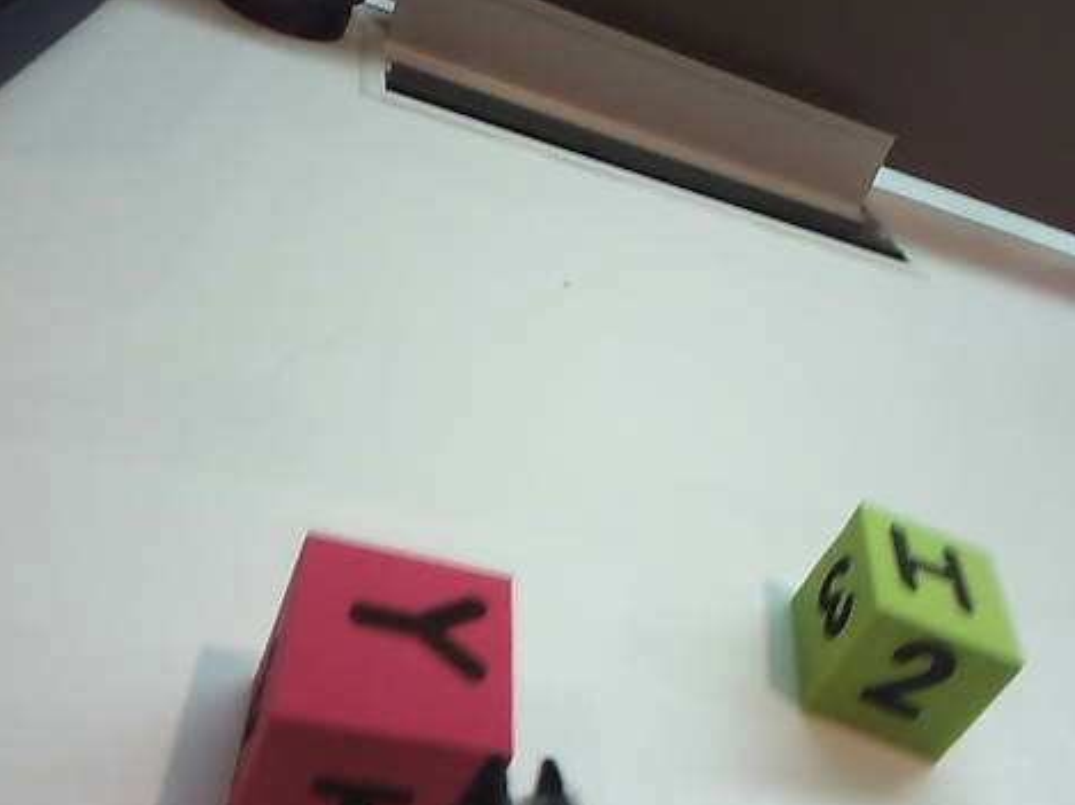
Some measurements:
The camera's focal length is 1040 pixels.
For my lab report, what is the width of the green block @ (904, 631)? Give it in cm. 7.4cm.
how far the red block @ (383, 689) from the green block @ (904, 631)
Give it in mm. 167mm.
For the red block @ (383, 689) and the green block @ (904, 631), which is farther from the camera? The green block.
